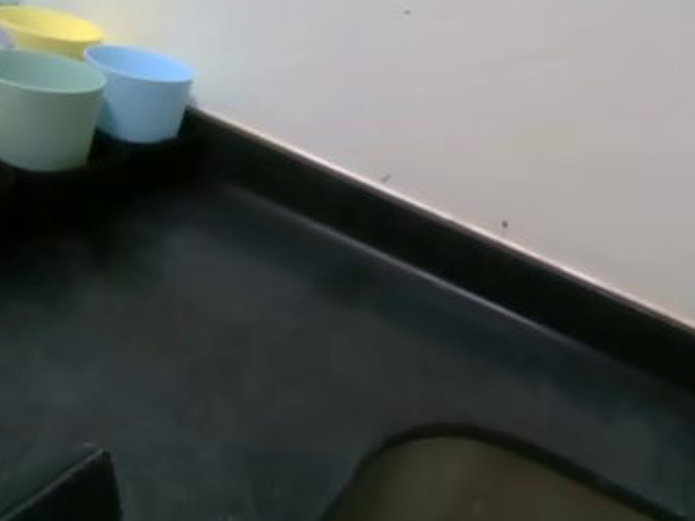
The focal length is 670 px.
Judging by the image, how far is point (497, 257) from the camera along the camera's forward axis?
1.661 feet

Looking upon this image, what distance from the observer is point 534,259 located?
50.0 centimetres

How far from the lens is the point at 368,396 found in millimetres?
385

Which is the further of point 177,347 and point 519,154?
point 519,154

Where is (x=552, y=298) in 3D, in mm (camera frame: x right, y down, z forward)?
(157, 29, 497)

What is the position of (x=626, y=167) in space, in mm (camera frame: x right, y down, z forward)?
(199, -67, 458)

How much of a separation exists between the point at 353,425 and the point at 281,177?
26.2 cm

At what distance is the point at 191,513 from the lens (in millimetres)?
292

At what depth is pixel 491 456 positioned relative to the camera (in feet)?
1.253

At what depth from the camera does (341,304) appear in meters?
0.464

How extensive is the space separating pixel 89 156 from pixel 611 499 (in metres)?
0.417

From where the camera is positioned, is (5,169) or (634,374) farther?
(634,374)

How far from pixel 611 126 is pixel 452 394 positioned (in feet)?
0.724

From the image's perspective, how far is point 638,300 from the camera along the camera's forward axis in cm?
48.1

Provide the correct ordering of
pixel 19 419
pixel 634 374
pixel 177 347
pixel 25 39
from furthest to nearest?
1. pixel 25 39
2. pixel 634 374
3. pixel 177 347
4. pixel 19 419

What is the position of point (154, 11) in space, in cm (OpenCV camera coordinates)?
(-15.6, -20.5, 58.0)

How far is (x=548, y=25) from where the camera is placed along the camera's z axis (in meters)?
0.450

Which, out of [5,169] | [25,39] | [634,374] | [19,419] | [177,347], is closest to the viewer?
[19,419]

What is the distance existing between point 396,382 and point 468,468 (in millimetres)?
65

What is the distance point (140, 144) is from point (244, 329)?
18.8 centimetres

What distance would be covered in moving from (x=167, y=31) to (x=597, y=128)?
359mm

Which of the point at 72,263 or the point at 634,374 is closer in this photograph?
the point at 72,263

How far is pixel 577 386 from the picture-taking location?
443 millimetres
